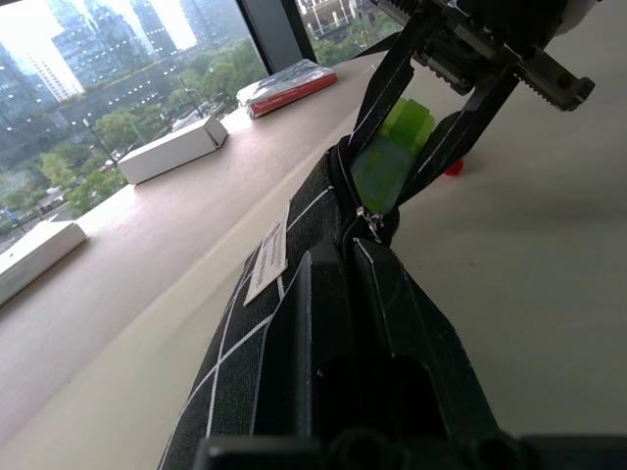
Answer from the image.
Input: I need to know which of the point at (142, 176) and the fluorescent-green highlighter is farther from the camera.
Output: The point at (142, 176)
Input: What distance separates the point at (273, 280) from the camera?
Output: 0.128 metres
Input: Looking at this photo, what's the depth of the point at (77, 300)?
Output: 0.328 metres
